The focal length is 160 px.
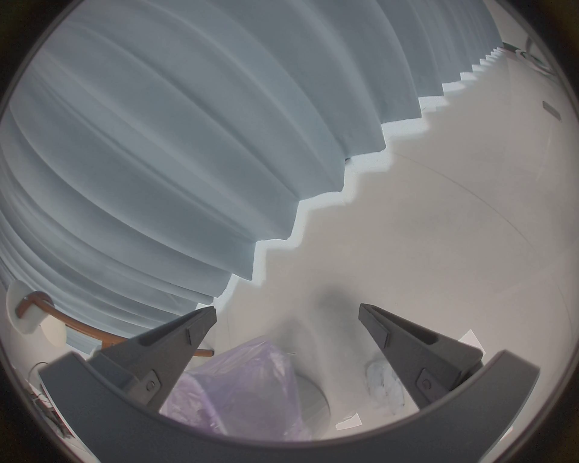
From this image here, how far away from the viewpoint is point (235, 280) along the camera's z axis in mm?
572

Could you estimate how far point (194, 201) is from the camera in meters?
0.38

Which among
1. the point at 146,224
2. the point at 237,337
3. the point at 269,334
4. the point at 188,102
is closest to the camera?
the point at 188,102

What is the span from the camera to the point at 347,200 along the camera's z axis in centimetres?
41.0

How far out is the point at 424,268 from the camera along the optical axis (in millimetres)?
227

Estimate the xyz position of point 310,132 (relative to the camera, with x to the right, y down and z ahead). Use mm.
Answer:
(45, -208, 291)

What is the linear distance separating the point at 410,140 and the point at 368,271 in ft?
1.31

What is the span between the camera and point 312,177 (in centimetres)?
39.7

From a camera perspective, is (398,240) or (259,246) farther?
(259,246)

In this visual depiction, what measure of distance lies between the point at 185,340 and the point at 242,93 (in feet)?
1.17

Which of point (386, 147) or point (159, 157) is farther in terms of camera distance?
point (386, 147)

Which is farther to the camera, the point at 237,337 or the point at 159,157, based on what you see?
the point at 237,337

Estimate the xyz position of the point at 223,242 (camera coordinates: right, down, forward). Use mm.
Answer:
(-189, 31, 431)

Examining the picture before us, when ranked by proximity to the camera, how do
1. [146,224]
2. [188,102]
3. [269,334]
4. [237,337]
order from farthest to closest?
[237,337] → [269,334] → [146,224] → [188,102]

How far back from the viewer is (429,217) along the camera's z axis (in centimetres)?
25.5

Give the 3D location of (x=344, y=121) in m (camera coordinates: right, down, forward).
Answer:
(0.141, -0.279, 0.330)

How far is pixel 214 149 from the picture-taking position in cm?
28.8

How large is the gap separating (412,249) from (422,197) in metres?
0.13

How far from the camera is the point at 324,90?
0.887 feet

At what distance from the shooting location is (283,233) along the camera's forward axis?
1.531ft

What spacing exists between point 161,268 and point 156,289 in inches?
7.90

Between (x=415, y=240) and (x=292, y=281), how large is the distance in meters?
0.31

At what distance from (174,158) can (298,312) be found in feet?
1.43
